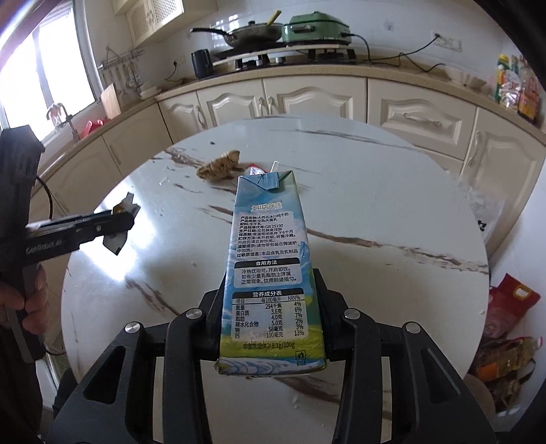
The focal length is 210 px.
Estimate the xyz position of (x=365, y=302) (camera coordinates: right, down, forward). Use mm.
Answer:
(69, 60, 132)

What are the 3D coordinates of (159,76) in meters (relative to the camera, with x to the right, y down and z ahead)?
(-1.034, -1.334, 1.431)

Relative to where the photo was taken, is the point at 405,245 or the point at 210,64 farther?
the point at 210,64

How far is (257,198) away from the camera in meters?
0.12

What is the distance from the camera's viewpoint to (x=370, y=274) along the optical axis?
0.483 feet

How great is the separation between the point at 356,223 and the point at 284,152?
6.48 inches

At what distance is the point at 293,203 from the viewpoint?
0.12m

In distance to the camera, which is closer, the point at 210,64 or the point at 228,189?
the point at 228,189

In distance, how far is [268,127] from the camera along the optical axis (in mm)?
390

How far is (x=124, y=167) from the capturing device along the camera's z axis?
40.87 inches

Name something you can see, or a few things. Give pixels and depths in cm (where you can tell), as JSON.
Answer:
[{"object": "floor", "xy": [523, 324]}, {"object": "window", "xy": [20, 65]}, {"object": "blue-and-white milk carton", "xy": [270, 253], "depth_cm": 9.3}]

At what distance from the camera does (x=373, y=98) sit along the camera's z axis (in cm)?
57.8

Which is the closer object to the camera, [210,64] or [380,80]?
[380,80]

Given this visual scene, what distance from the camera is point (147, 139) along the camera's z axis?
3.685 feet

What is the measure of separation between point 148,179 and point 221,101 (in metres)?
0.76

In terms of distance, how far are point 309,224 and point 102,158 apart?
126.3cm

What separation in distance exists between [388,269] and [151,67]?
2198 mm

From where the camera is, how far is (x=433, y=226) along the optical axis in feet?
0.54
